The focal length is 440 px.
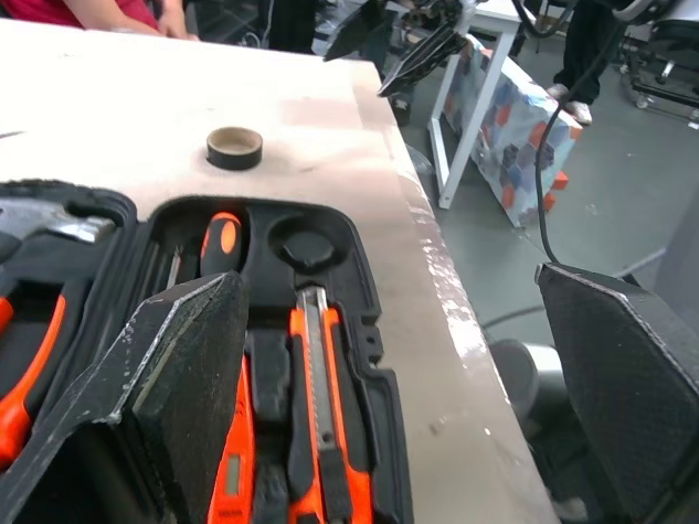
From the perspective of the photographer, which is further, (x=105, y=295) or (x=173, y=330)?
(x=105, y=295)

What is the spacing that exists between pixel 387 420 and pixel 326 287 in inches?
3.60

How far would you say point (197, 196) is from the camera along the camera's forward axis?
0.295 metres

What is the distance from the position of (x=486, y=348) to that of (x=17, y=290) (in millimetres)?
273

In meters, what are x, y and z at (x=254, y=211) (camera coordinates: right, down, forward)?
(-0.065, -0.035, 0.302)

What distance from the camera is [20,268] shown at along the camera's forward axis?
23.6 centimetres

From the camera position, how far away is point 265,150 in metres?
0.408

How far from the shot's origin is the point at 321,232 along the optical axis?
0.306m

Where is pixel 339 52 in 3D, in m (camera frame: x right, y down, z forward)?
(-0.009, -0.193, 0.401)

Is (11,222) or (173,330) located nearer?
(173,330)

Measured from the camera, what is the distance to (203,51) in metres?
0.559

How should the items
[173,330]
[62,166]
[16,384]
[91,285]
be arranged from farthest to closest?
1. [62,166]
2. [91,285]
3. [16,384]
4. [173,330]

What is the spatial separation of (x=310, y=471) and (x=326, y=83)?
480mm

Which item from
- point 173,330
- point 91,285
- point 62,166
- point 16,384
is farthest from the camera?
point 62,166

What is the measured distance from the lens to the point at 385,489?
0.185 meters

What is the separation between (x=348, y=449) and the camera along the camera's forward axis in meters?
0.195

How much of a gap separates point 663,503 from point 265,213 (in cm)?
27.0

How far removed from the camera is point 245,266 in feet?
0.876

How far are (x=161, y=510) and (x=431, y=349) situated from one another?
0.741ft

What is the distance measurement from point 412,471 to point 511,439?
0.062 meters

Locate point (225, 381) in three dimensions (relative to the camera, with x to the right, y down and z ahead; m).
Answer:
(-0.024, 0.023, 0.083)

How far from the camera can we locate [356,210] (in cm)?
36.3

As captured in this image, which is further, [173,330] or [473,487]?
[473,487]
